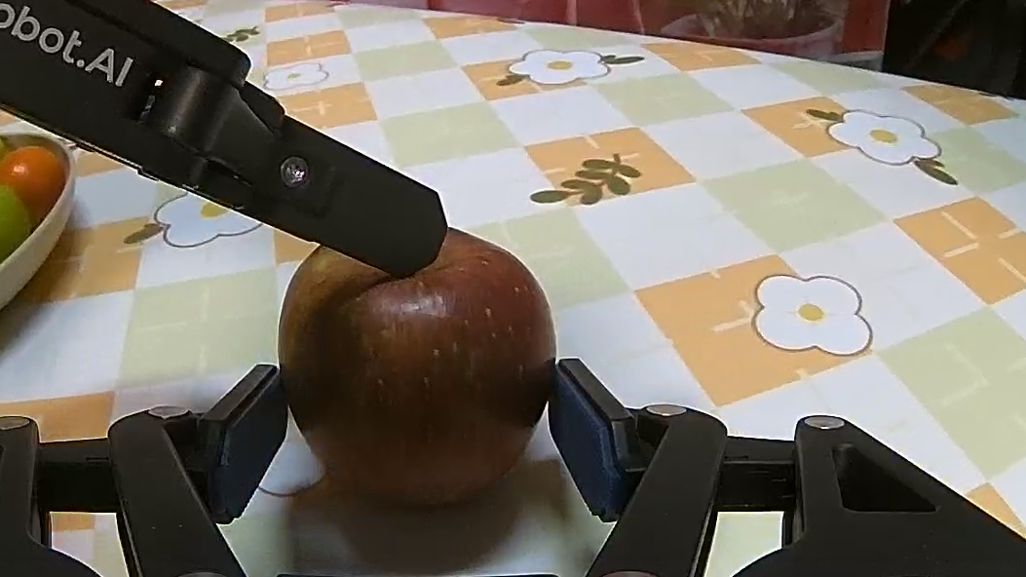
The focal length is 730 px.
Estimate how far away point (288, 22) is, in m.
0.539
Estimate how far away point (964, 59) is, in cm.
96.3
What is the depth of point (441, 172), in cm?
30.7
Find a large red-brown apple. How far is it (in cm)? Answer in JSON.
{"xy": [415, 385], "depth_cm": 11.8}
